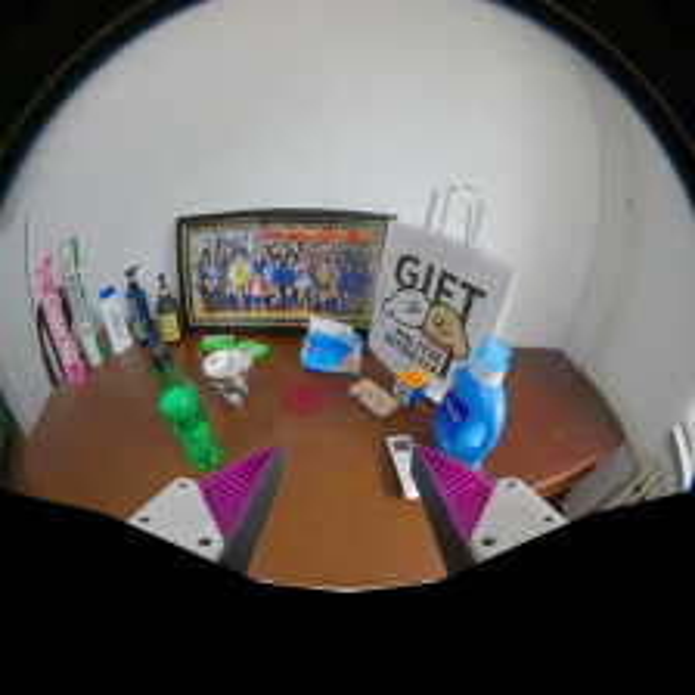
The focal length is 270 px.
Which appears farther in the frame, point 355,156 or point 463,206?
point 463,206

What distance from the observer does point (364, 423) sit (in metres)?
0.534

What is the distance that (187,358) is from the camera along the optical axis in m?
0.645

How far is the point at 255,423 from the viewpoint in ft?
1.659

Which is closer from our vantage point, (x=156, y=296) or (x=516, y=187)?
(x=516, y=187)

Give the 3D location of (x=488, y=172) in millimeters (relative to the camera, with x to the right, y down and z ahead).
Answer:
(431, -534, 614)

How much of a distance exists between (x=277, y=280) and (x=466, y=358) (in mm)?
521

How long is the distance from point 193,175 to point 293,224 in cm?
35.5

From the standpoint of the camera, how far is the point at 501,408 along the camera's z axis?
0.363 m

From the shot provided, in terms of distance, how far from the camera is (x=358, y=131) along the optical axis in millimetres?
556

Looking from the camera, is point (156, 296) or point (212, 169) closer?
point (212, 169)

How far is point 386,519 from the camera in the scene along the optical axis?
1.193 ft

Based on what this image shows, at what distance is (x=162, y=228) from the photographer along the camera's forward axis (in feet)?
2.069

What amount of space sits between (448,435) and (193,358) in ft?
2.106

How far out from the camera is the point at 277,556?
0.962 ft

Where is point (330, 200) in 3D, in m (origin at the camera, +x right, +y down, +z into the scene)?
(-0.048, -0.399, 0.664)

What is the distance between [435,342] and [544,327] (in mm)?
745

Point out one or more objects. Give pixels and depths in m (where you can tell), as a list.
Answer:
- blue jug-like bottle (476, 398): 0.385 m
- clear cup (228, 367)
- brown wooden table (327, 529): 0.345 m
